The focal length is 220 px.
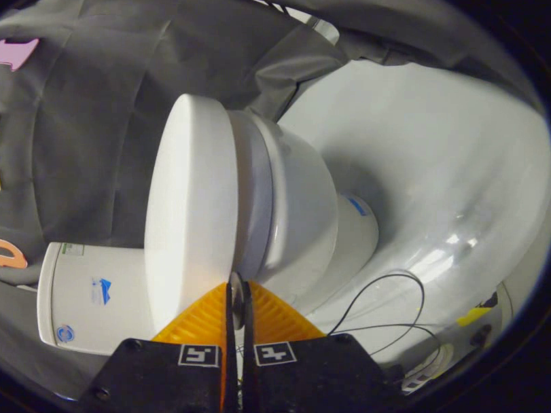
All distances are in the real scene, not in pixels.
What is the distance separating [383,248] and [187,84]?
0.92 m

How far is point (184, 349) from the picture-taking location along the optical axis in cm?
6.8

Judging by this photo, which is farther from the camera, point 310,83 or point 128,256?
point 310,83

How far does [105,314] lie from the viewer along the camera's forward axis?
0.31 meters

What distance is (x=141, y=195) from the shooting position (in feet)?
2.96

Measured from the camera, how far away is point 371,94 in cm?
53.1

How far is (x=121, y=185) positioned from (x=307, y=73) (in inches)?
37.93

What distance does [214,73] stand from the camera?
680 millimetres

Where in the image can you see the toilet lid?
(190, 214)

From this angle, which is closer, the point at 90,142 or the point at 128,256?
the point at 128,256

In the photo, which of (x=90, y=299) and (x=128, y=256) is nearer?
(x=90, y=299)

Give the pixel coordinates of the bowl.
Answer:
[301,214]

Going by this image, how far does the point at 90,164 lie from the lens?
0.65 m

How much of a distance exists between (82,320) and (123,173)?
0.75 m

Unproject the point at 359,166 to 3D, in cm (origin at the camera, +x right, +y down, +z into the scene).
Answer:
(23.9, -12.4, 57.1)

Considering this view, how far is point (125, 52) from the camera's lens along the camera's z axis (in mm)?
446

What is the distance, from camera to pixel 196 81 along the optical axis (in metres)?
0.69

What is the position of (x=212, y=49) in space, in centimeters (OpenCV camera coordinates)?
(-19.8, -67.0, 58.4)

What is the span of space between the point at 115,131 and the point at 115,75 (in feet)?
0.89
